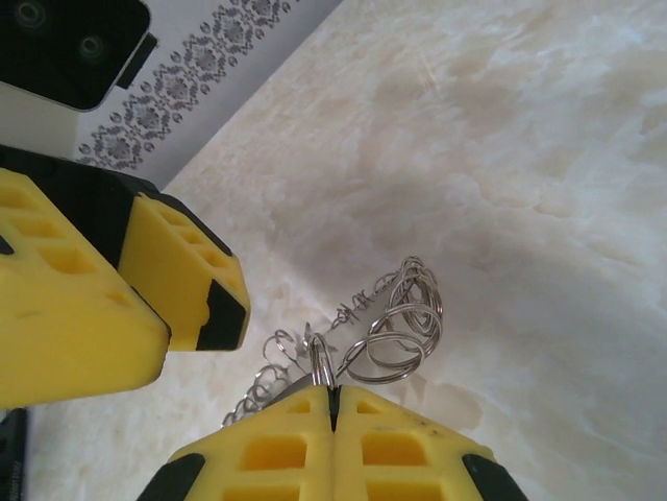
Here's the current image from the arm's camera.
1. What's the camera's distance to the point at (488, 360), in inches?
7.4 in
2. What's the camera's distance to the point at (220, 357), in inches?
11.6 in
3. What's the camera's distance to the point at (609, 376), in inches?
6.2 in
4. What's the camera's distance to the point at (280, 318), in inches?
11.2 in
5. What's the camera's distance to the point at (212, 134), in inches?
24.9 in
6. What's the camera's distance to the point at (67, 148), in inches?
5.7 in
